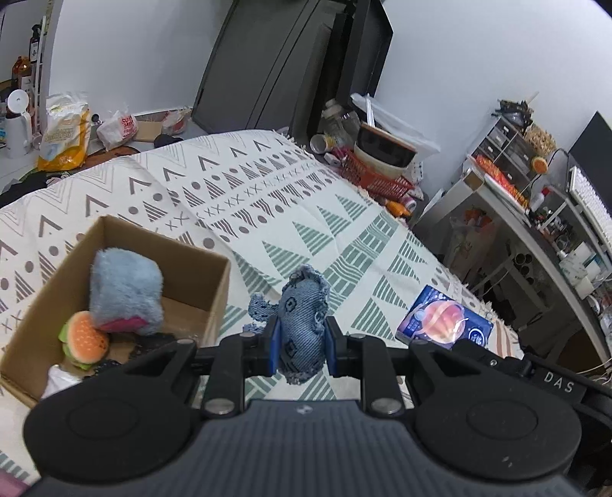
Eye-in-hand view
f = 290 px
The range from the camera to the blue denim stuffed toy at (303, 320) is 0.131 meters.
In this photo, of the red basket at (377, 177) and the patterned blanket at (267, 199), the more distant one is the red basket.
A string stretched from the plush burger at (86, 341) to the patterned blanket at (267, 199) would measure 0.372 meters.
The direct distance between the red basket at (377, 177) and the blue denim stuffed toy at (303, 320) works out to 0.588 meters.
